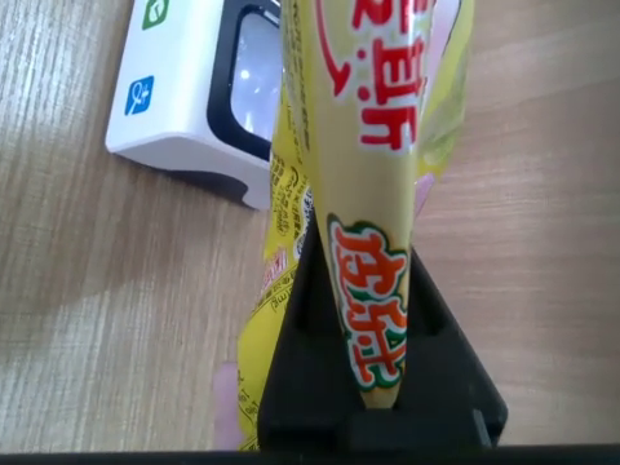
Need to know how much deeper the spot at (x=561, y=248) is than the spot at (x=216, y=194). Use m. 0.135
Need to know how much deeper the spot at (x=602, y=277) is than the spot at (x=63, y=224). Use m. 0.178
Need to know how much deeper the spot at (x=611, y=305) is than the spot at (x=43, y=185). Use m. 0.175
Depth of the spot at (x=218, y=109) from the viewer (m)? 0.184
